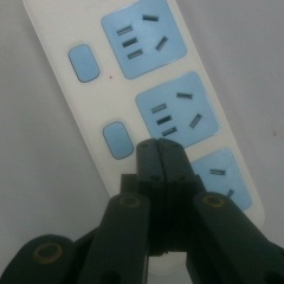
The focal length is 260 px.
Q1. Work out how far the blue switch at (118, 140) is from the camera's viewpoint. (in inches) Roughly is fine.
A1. Roughly 5 inches.

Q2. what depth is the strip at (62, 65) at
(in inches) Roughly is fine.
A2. Roughly 5 inches.

